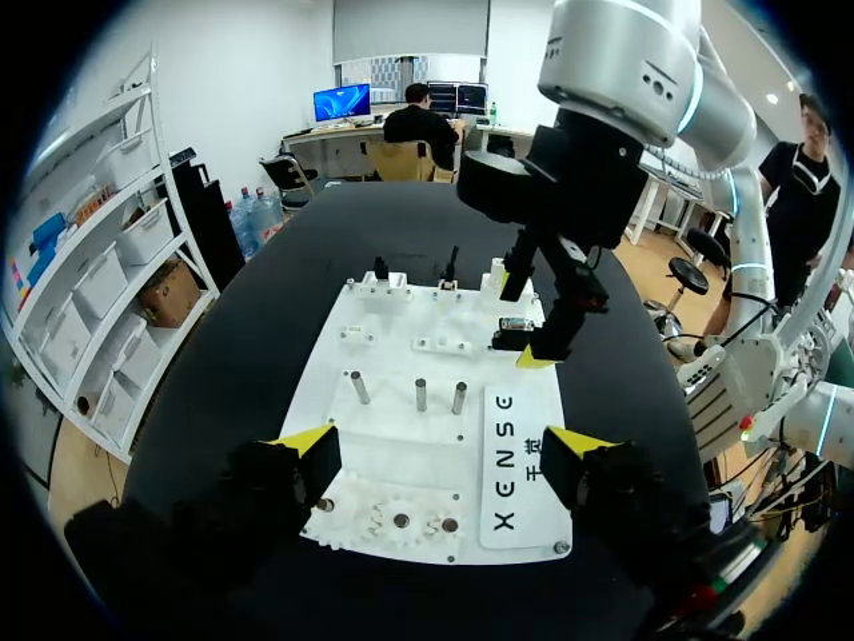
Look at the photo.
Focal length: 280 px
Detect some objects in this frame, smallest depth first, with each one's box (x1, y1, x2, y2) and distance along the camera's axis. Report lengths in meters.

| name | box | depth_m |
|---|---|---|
| white plastic gear | [372, 497, 427, 548] | 0.160 |
| metal peg | [452, 382, 467, 415] | 0.208 |
| metal peg | [351, 371, 371, 405] | 0.209 |
| white assembly board | [282, 259, 572, 565] | 0.221 |
| office chair | [259, 152, 318, 212] | 0.949 |
| large water bottle | [226, 187, 259, 260] | 1.468 |
| large water bottle | [251, 187, 284, 246] | 1.615 |
| computer monitor | [314, 84, 371, 122] | 2.120 |
| computer monitor | [456, 83, 487, 116] | 2.228 |

